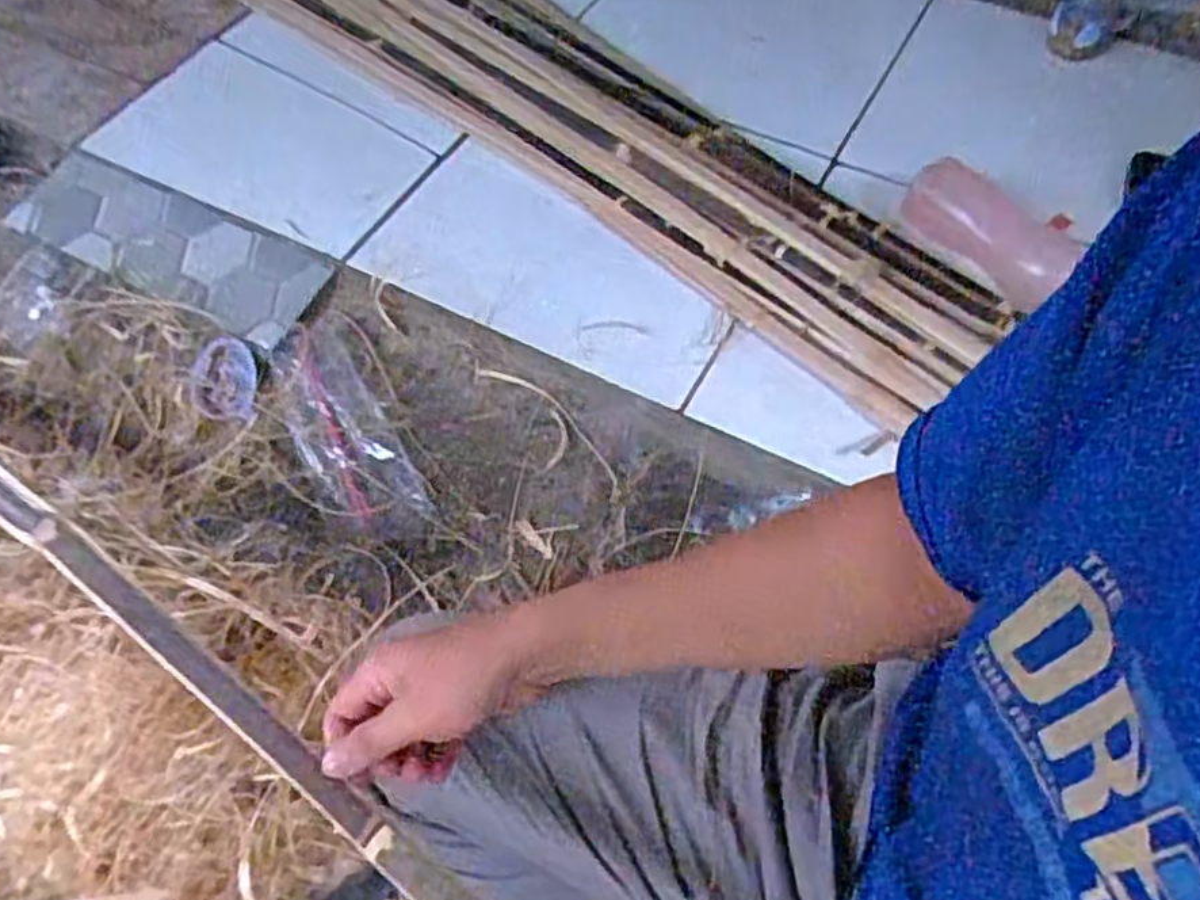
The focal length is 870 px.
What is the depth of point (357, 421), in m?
0.83
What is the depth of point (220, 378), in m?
0.88
